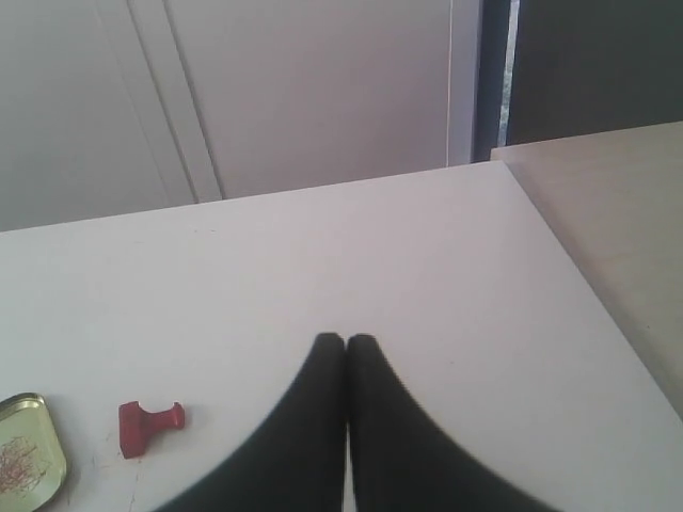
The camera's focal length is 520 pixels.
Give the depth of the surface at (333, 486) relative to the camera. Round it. 6 centimetres
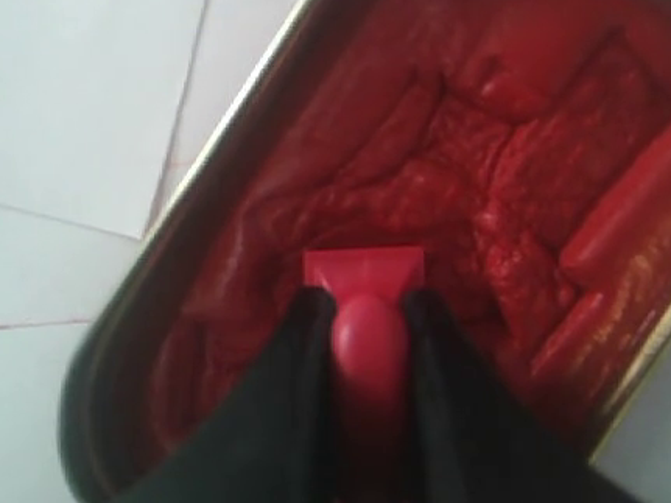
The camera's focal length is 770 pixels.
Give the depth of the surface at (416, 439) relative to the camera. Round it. 10 centimetres
